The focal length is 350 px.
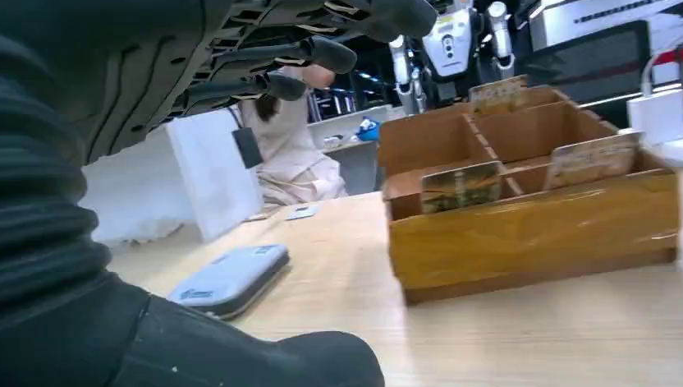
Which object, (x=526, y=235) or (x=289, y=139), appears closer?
(x=526, y=235)

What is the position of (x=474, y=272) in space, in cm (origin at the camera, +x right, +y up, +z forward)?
(10.4, -6.2, 27.2)

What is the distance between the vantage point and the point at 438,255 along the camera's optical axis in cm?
27.1

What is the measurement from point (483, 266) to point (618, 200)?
0.11 metres

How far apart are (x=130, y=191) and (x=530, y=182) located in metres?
0.89

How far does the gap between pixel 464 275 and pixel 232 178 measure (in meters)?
0.55

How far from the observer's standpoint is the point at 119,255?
2.333 feet

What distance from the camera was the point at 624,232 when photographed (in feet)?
0.83

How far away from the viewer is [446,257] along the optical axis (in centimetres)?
27.0

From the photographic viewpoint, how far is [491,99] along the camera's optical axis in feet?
1.16

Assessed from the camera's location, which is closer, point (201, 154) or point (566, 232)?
point (566, 232)

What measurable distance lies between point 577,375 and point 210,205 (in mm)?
605

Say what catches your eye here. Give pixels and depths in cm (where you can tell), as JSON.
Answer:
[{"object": "flat grey sensor", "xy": [234, 278]}, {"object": "table", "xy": [529, 341]}, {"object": "divided wooden box", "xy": [529, 234], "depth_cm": 26.0}]

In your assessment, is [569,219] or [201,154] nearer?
[569,219]

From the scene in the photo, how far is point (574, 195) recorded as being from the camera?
249 mm

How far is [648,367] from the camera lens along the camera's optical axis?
0.575ft

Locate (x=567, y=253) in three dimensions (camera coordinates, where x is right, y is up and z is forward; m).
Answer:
(0.172, -0.046, 0.261)

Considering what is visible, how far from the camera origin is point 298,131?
3.715 ft
